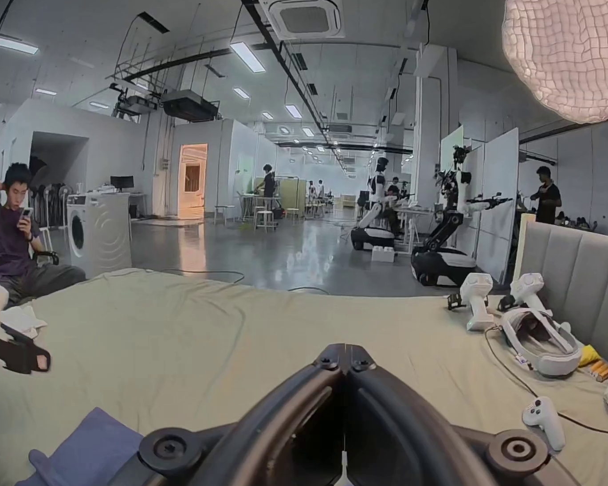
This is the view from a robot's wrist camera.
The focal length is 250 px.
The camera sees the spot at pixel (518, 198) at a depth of 2.0 m.
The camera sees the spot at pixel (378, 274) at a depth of 2.8 m.
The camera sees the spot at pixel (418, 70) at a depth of 3.6 m.
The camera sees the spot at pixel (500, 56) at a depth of 3.6 m.
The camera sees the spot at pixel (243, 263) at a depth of 3.2 m.
